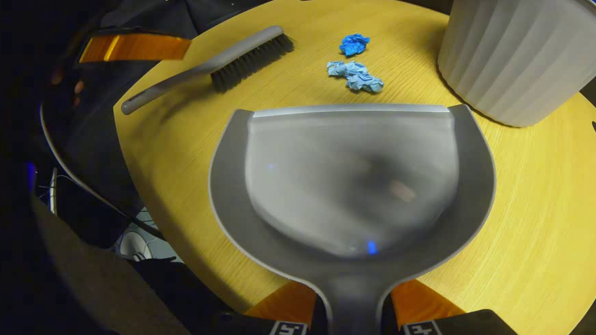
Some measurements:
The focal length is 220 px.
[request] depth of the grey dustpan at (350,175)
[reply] Somewhere near 17 centimeters.
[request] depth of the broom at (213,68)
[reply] Somewhere near 28 centimeters.
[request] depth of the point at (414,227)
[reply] Somewhere near 14 centimeters.
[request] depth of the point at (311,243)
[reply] Somewhere near 16 centimeters.
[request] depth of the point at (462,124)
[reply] Somewhere near 15 centimeters.
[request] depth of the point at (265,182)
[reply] Somewhere near 19 centimeters.
